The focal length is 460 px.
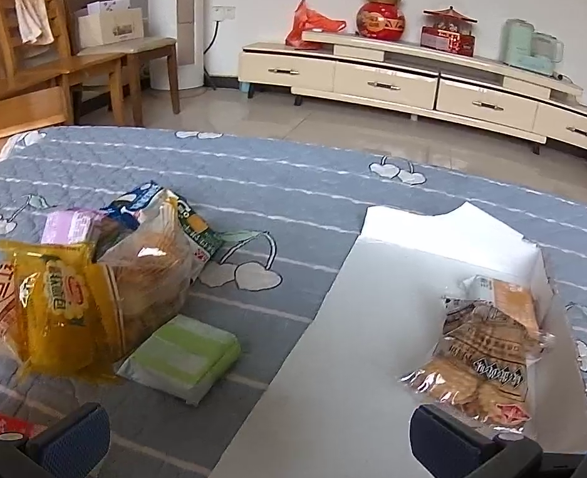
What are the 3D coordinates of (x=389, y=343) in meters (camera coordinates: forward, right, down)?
(0.298, 0.063, 0.066)

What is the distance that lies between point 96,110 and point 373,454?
2775 millimetres

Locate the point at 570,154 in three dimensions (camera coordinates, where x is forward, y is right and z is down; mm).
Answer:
(2548, 1720, -571)

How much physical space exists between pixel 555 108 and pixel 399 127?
3.074 feet

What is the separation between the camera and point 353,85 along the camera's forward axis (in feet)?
8.725

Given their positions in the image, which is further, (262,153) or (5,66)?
(5,66)

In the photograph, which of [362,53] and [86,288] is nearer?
[86,288]

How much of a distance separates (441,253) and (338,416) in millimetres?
199

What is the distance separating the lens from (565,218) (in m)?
0.509

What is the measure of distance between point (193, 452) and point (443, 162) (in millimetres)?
2165

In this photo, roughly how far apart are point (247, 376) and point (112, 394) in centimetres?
8.3

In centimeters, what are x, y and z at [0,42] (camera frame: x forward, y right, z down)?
(177.8, -133.9, -98.2)

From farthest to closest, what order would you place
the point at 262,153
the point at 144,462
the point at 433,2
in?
the point at 433,2
the point at 262,153
the point at 144,462

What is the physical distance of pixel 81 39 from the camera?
2.205m

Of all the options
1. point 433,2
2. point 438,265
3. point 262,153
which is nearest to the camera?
point 438,265

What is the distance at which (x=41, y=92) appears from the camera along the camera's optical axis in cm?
133.2

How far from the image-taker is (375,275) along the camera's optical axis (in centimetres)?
36.9

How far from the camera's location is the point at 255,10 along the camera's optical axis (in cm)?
284.4

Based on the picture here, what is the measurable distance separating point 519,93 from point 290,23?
1457mm

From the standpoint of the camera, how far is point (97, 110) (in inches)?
100.47

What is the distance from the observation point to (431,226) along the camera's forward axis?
39.6cm

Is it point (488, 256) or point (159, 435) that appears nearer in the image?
point (159, 435)

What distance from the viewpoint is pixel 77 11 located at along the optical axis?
2151 millimetres
